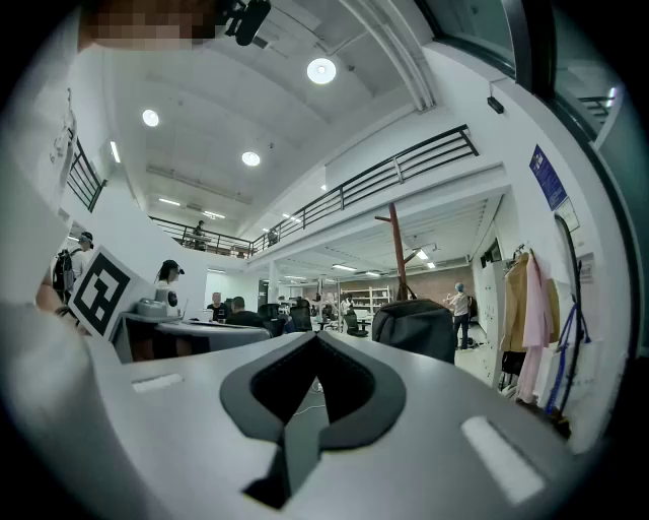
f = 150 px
the depth at the backpack at (416, 330)?

1.5 ft

From where this photo was taken, how far away is point (267, 192)?

18.7 ft

How far back from the lens is point (354, 231)?

9.0 ft

